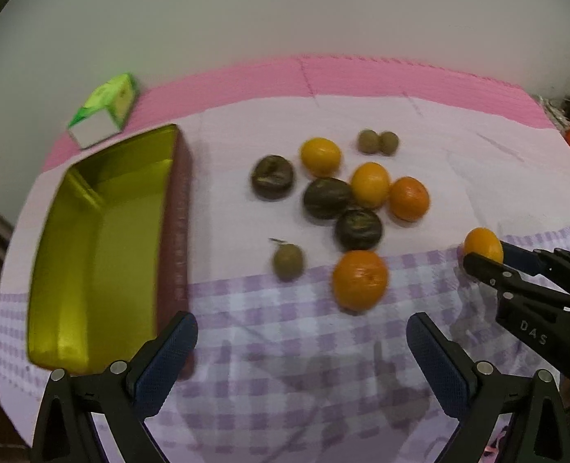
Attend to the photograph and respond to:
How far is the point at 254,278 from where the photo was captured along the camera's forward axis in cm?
19.2

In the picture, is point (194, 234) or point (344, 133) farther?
point (344, 133)

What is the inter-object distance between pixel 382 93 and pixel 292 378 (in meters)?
0.38

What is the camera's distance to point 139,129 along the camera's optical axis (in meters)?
0.32

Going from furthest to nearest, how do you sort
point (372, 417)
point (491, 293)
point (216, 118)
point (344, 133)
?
point (216, 118) > point (344, 133) > point (491, 293) > point (372, 417)

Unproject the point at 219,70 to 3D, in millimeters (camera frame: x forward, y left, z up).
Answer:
(381, 124, 294)

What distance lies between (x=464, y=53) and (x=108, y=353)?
2.450 feet

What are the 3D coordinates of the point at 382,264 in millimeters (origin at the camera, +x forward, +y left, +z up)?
(159, -65, -22)

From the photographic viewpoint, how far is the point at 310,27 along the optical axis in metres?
0.33

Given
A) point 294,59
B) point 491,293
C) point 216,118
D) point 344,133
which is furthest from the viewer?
point 294,59

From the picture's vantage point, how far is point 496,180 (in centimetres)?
22.5

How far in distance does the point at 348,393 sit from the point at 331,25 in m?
0.51

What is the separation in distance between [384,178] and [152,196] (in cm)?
23.1

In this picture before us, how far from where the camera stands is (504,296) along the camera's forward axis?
0.10m

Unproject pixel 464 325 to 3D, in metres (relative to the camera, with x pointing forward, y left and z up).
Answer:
(0.156, -0.145, -0.076)

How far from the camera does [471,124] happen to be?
28.0 centimetres

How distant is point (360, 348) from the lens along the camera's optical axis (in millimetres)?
159

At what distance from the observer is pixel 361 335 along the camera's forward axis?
0.538 feet

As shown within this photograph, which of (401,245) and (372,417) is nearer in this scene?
(372,417)

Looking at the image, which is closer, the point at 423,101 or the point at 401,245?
the point at 401,245

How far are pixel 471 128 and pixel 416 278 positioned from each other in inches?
10.77

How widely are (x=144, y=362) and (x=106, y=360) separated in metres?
0.16

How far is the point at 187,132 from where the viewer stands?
0.961ft
